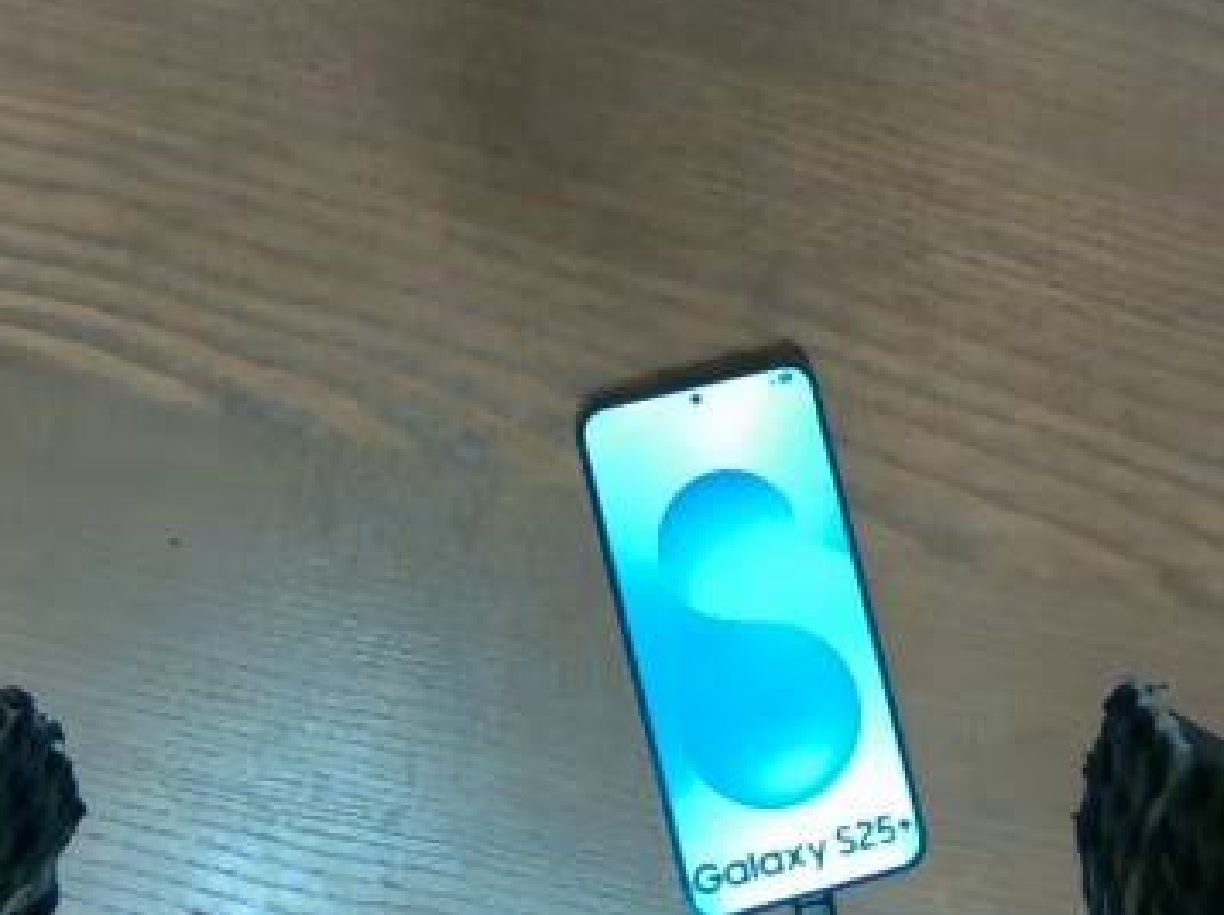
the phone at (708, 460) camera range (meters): 0.335
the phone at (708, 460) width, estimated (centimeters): 7.4
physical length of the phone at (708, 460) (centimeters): 16.2
